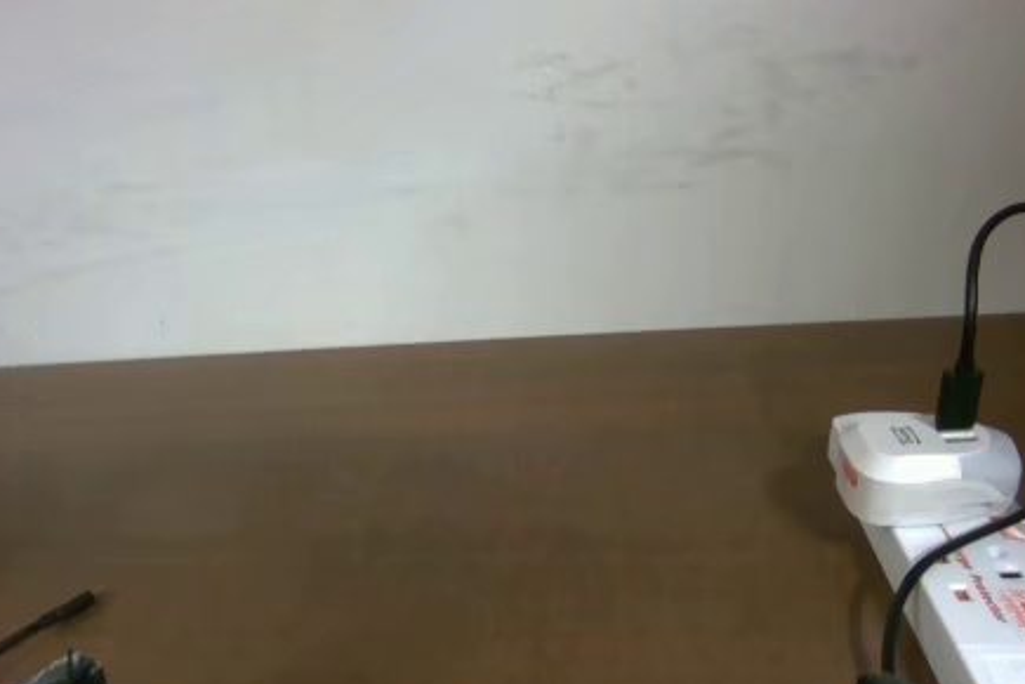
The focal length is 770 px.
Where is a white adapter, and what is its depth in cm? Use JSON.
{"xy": [922, 475], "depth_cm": 32.8}
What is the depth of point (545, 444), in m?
0.48
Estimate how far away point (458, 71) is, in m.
0.54
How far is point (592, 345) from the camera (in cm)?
60.5
